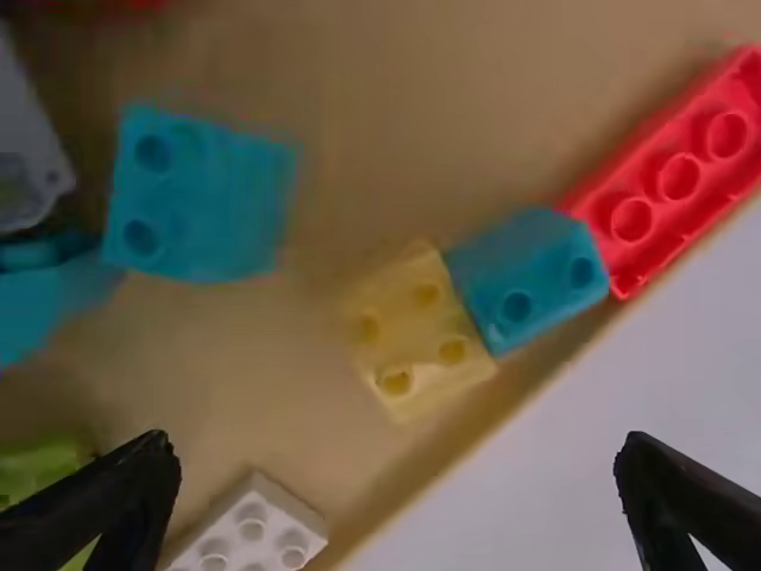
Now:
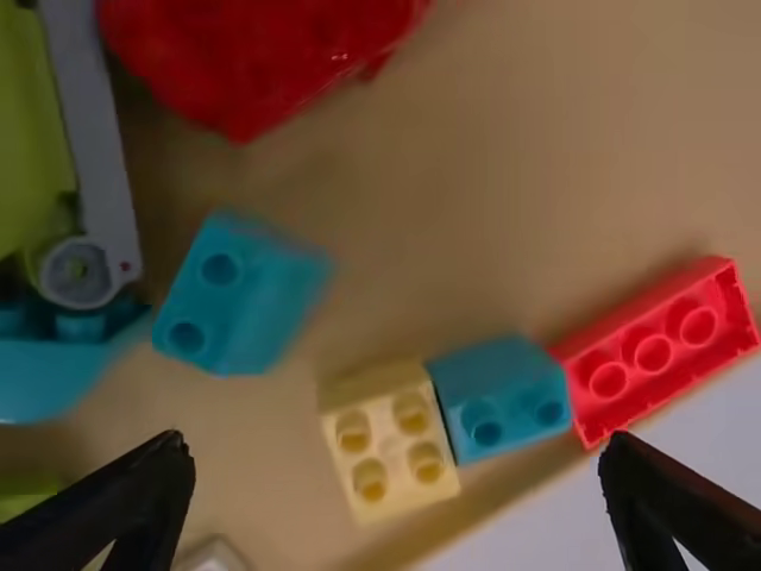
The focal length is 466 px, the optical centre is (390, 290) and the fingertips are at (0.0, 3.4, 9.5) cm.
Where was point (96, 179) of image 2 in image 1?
out of view
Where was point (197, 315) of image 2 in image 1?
[144, 211]
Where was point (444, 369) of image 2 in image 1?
[461, 255]
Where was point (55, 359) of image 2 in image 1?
[12, 295]
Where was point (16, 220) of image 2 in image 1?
out of view
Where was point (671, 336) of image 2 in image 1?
[696, 153]
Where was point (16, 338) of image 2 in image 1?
out of view
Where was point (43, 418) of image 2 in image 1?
[19, 355]
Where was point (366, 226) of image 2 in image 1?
[323, 104]
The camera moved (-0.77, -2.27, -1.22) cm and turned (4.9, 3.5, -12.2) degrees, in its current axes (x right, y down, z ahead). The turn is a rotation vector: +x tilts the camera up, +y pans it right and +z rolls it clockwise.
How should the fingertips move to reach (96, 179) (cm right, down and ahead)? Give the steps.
Match in image 1: out of view, so can't triangulate
Estimated depth ≈ 9.1 cm
Right of the camera = (x − centre x) × depth ÷ focal length = (96 − 390) × 9.1 ÷ 466 = -5.7 cm
Down from the camera = (y − centre y) × depth ÷ focal length = (179 − 290) × 9.1 ÷ 466 = -2.2 cm
From the fingertips = (right, down, depth) − fingertips = (-5.7, -2.2, 9.1) − (0.0, 3.4, 9.5) = (-5.7, -5.6, -0.4) cm
Would the fingertips close on that exact spot? no
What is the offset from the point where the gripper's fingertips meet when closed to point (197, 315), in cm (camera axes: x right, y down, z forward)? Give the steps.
Match in image 1: (144, 211)
Lens distortion: small
With the camera's turn undone = (144, 211) rotated by (-4.9, -3.5, 12.2) degrees = (130, 195)
Disparity in y = 195 − 315 = -120 px
Pixels from centre = 195 − 290 = -95 px
Depth = (focal length × move down − pixels from centre × move ahead) ÷ disparity = (466 × (-2.27) − (-95) × (-1.22)) ÷ (-120) = (-1057.82 − 115.9) ÷ (-120) = -1173.72 ÷ (-120) = 9.8 cm
Right of the camera = (x − centre x) × depth ÷ focal length = (197 − 390) × 9.8 ÷ 466 = -4.1 cm
Down from the camera = (y − centre y) × depth ÷ focal length = (315 − 290) × 9.8 ÷ 466 = 0.5 cm
From the fingertips = (right, down, depth) − fingertips = (-4.1, 0.5, 9.8) − (0.0, 3.4, 9.5) = (-4.1, -2.9, 0.3) cm
Would the fingertips close on that exact spot? no
